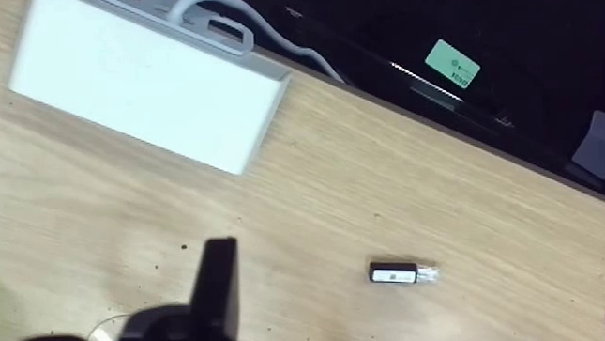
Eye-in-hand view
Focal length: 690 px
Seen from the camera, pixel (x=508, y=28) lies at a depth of 128.1 centimeters.
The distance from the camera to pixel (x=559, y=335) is 63.7 centimeters.
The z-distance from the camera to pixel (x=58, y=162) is 52.9 centimeters.
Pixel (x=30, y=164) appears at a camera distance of 52.8 centimeters.
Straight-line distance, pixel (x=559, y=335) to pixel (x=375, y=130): 27.4 centimeters.
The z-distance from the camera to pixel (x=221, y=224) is 56.2 centimeters.
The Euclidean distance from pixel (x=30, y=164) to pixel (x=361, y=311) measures 30.3 centimeters.
